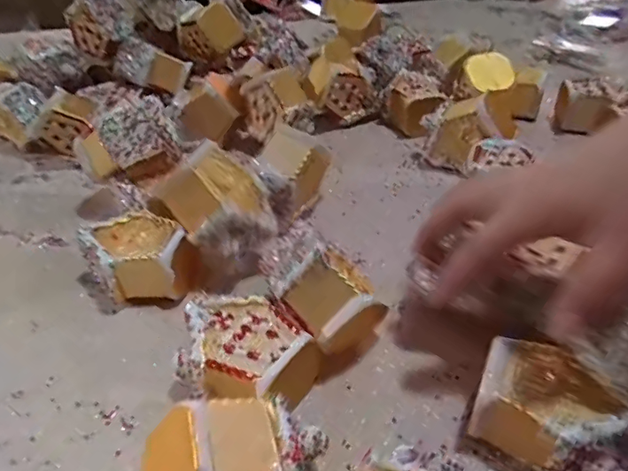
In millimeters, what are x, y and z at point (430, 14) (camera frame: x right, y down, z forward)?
(200, -380, 863)

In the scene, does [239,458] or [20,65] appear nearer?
[239,458]

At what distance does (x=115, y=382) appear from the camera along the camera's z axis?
323 millimetres

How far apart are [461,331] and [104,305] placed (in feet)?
0.845

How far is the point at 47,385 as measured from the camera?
32.1 centimetres

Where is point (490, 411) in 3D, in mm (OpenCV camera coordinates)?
(90, 90, 256)

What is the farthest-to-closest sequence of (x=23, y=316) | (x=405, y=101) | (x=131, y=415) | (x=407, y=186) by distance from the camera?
1. (x=405, y=101)
2. (x=407, y=186)
3. (x=23, y=316)
4. (x=131, y=415)

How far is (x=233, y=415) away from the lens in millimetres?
236

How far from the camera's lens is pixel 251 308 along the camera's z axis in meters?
0.306

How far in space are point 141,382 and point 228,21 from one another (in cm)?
44.1

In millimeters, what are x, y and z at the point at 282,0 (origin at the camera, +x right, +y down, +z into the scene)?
(-57, -433, 923)

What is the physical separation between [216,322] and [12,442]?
13.5 cm

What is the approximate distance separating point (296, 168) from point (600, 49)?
1.803 feet

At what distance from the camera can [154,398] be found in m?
0.309

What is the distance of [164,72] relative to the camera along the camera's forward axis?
1.885 feet

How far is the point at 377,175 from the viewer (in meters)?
0.497

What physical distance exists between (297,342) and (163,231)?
5.85 inches

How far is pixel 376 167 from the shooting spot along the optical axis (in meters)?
0.508

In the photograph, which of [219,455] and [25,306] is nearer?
[219,455]

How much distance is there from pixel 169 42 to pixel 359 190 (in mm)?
344

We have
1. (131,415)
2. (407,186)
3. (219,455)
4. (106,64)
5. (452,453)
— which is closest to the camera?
(219,455)

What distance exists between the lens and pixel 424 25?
882 mm

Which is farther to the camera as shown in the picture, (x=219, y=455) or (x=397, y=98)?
(x=397, y=98)
